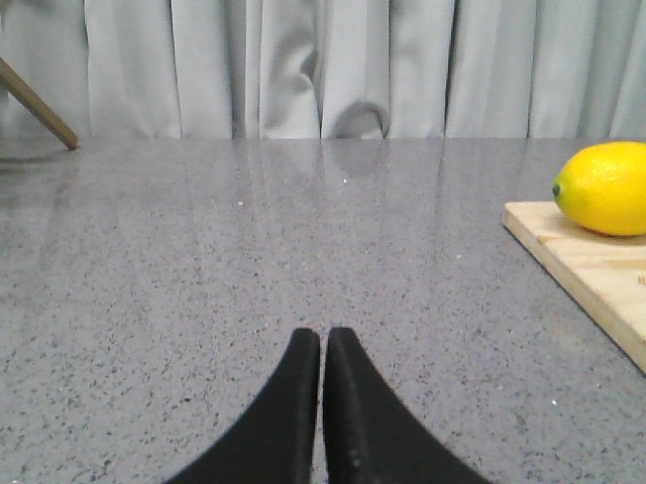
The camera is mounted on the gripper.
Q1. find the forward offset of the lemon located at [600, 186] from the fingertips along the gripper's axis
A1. 21.7 cm.

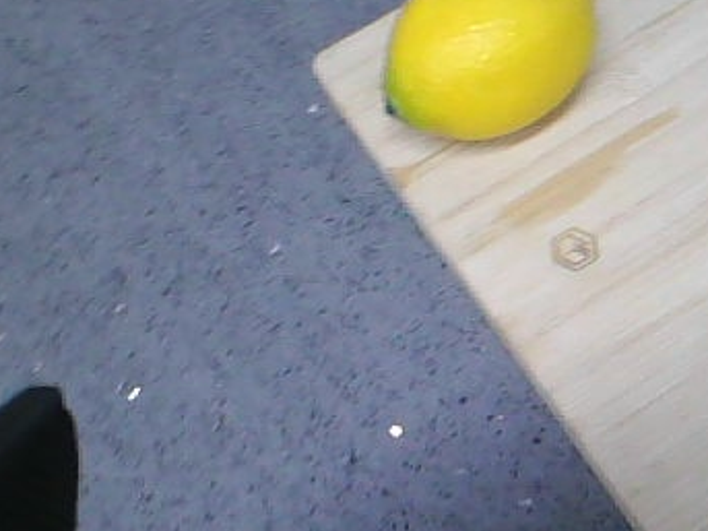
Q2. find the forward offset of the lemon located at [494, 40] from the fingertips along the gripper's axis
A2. 24.8 cm.

